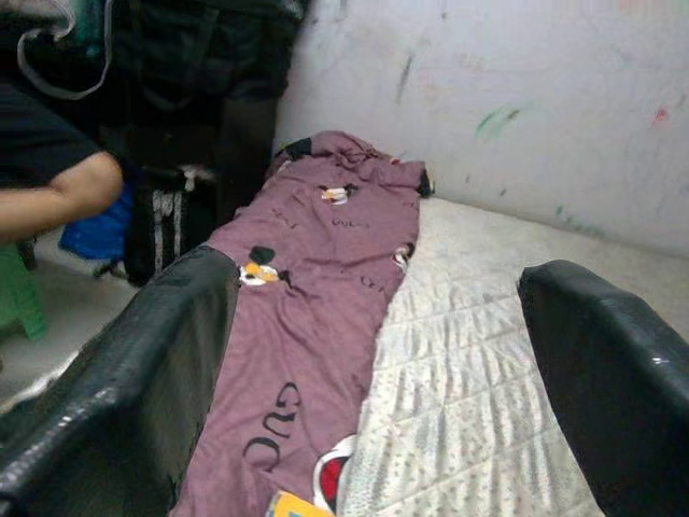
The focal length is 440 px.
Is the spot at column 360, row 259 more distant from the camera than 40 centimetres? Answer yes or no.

Yes

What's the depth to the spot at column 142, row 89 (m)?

1.108 metres

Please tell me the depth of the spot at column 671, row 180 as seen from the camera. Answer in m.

1.314 metres

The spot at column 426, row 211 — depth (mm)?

1341 millimetres

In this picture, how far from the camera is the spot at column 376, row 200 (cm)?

123.0 centimetres

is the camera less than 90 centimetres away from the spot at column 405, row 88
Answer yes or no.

No

